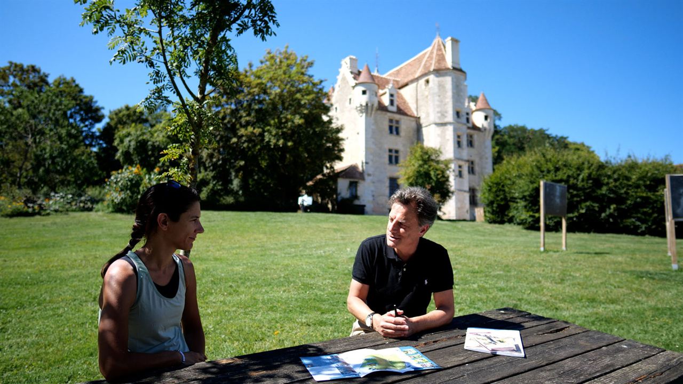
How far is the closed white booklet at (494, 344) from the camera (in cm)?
261.7
